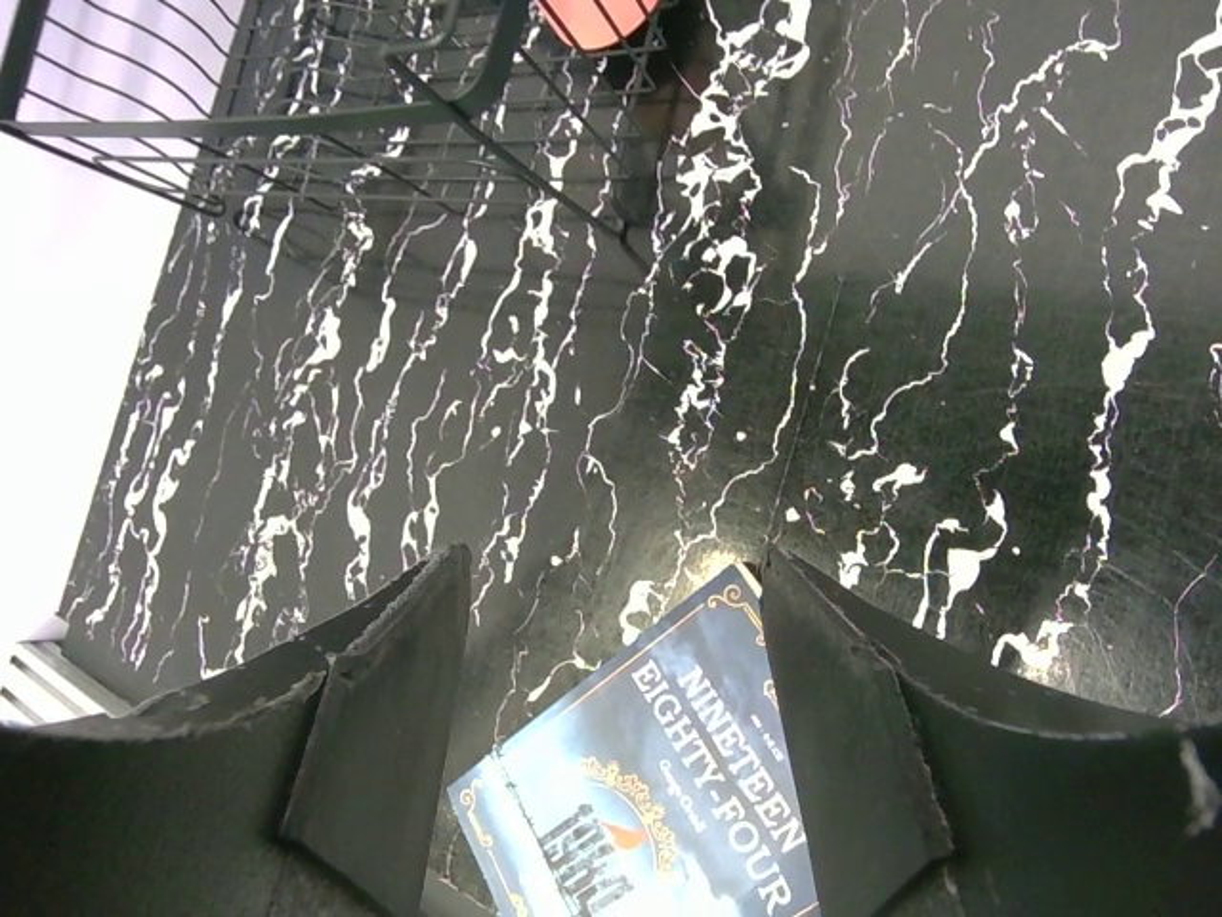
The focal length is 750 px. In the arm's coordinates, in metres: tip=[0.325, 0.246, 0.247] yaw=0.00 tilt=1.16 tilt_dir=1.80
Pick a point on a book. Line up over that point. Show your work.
Book: pixel (669, 803)
Spot straight below the gripper: (848, 606)
Error right in the image ≈ -0.087 m
Error up in the image ≈ -0.090 m
Image right, in the arm's axes = (cos(yaw), sin(yaw)) = (cos(0.00), sin(0.00)) = (1.000, 0.000)
Image up, in the arm's axes = (-sin(yaw), cos(yaw)) = (0.000, 1.000)
Move = error right · image right + error up · image up = -0.087 · (1.000, 0.000) + (-0.090) · (0.000, 1.000) = (-0.087, -0.090) m
New position = tip + move = (0.325, 0.246) + (-0.087, -0.090) = (0.238, 0.156) m
Length of the move = √((-0.087)² + (-0.090)²) = 0.125 m
Lined up to begin with (within 0.02 m)? 0.125 ≥ 0.02, so no
